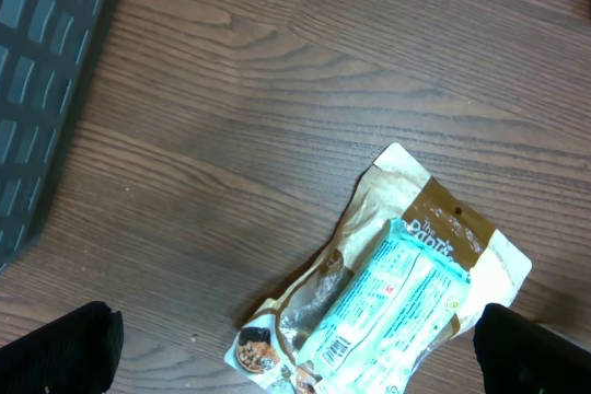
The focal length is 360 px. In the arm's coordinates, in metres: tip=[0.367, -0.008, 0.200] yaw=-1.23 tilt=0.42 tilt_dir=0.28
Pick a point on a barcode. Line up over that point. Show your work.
Barcode: at (336, 350)
Spot straight below the gripper: (277, 228)
Offset right in the picture ≈ 0.043 m
Offset up in the picture ≈ -0.082 m
Picture right, in the arm's axes = (cos(yaw), sin(yaw)) = (cos(-1.23), sin(-1.23)) = (0.334, -0.942)
Picture up, in the arm's axes = (-sin(yaw), cos(yaw)) = (0.942, 0.334)
Move = offset right × picture right + offset up × picture up = 0.043 × (0.334, -0.942) + (-0.082) × (0.942, 0.334) = (-0.063, -0.068) m
Target = tip + move = (0.367, -0.008) + (-0.063, -0.068) = (0.304, -0.076) m
Length of the move = √((-0.063)² + (-0.068)²) = 0.093 m
Lined up already (within 0.02 m)? 0.093 ≥ 0.02, so no
